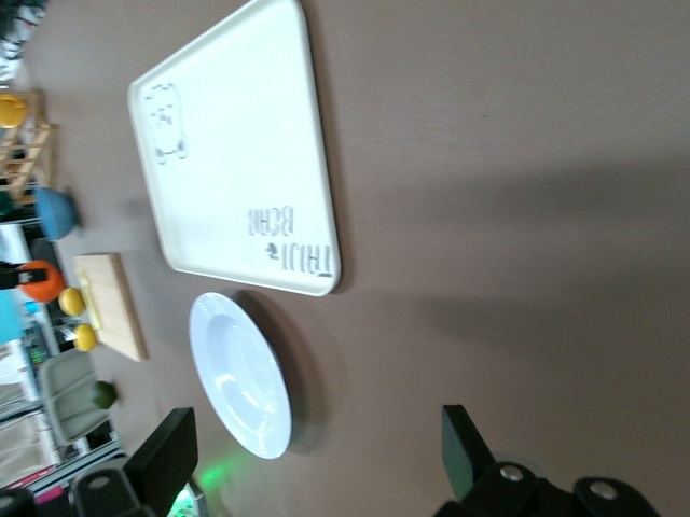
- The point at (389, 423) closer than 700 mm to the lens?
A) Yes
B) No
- A
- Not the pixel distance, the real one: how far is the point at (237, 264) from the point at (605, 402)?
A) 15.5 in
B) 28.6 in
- A
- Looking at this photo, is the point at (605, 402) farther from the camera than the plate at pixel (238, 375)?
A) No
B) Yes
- A
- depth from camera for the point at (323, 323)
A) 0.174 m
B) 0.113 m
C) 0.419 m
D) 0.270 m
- C
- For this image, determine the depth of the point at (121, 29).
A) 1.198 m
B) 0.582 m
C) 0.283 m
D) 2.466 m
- B
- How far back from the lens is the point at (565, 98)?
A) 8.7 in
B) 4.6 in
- A
